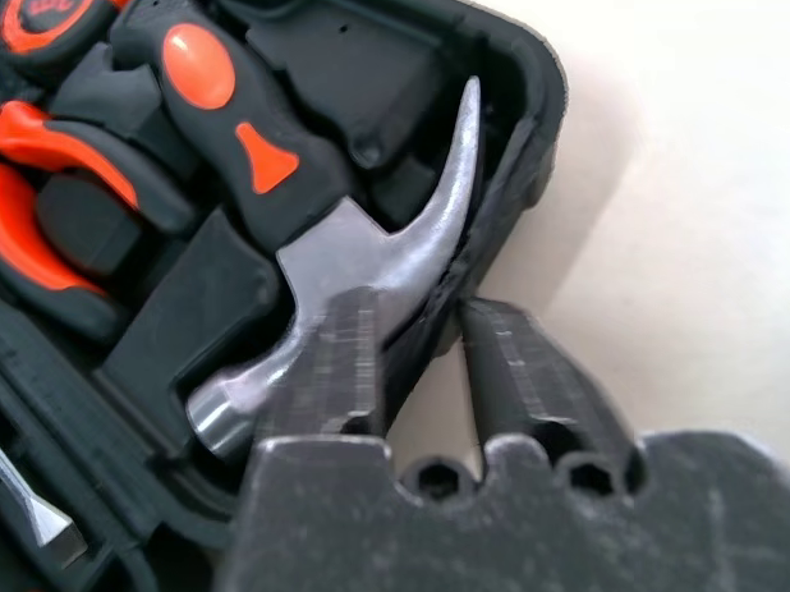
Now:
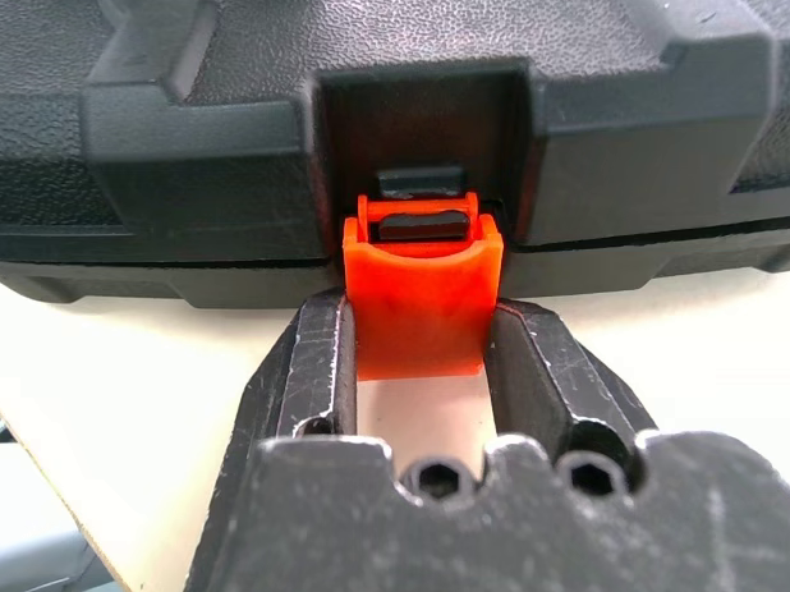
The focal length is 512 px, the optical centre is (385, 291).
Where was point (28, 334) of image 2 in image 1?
out of view
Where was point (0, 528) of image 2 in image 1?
out of view
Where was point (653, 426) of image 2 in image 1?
on the gripper
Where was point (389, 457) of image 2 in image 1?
on the gripper
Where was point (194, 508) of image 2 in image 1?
out of view
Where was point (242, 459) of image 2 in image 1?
on the gripper
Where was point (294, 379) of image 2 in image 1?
on the gripper
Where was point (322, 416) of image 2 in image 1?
on the gripper
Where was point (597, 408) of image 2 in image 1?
on the gripper
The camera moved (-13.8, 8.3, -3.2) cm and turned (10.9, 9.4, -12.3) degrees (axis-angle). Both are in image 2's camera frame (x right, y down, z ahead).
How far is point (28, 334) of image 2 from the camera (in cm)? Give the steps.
Same point in image 1: out of view, so can't triangulate
Depth ≈ 13.4 cm
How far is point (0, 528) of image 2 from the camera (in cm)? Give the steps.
Same point in image 1: out of view, so can't triangulate
Depth ≈ 26.5 cm
